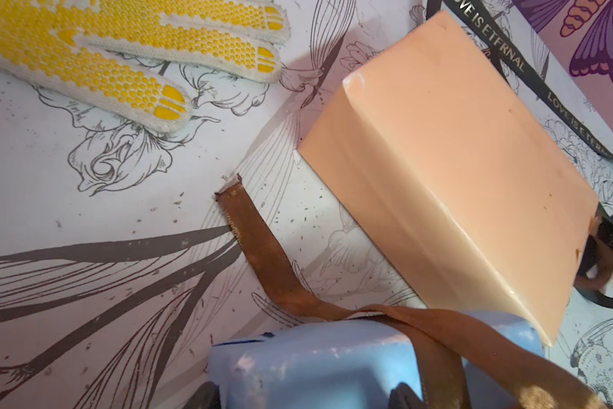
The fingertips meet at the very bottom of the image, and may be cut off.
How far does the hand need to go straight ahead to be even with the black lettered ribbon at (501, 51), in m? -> 0.326 metres
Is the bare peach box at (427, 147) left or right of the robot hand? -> right
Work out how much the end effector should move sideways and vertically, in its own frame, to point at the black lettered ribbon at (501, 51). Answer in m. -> 0.223 metres right, then 0.107 metres up
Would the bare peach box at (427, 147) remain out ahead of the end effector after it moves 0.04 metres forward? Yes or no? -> yes
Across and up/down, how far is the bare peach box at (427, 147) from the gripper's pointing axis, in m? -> 0.064 metres right, then 0.055 metres up
